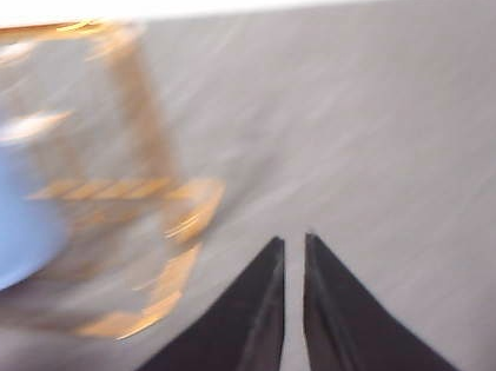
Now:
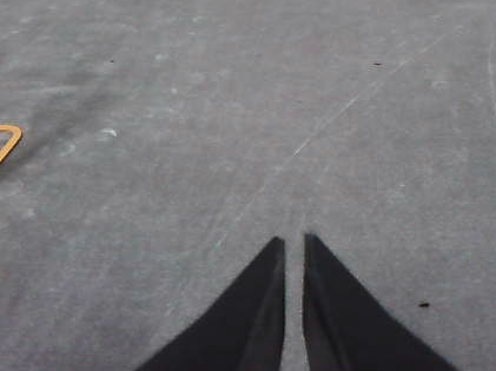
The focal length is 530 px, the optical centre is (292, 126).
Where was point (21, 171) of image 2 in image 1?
[220, 233]
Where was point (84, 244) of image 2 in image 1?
hidden
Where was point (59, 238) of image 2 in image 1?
hidden
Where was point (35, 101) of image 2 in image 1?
[221, 163]
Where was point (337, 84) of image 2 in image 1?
out of view
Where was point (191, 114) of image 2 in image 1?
[357, 170]
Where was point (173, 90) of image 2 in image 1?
[337, 144]
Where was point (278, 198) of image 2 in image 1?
[455, 260]
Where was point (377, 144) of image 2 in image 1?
out of view
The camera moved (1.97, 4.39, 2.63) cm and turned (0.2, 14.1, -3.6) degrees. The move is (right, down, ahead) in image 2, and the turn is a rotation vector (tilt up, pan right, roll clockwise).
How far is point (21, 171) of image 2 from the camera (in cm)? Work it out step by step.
Match in image 1: (220, 233)
Lens distortion: small
Without the rotation = (220, 233) rotated by (-0.2, -14.1, 3.6) degrees = (72, 233)
Parallax in y = 233 - 171 = 62 px
Pixels from centre = 233 - 126 = 107 px
Depth = (focal length × move down - pixels from centre × move ahead) / parallax = (530 × 4.39 - 107 × 2.63) / 62 = (2326.7 - 281.41) / 62 = 2045.29 / 62 = 33.0 cm
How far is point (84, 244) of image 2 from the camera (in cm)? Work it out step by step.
Match in image 1: hidden, so can't triangulate
Estimated depth ≈ 27.9 cm
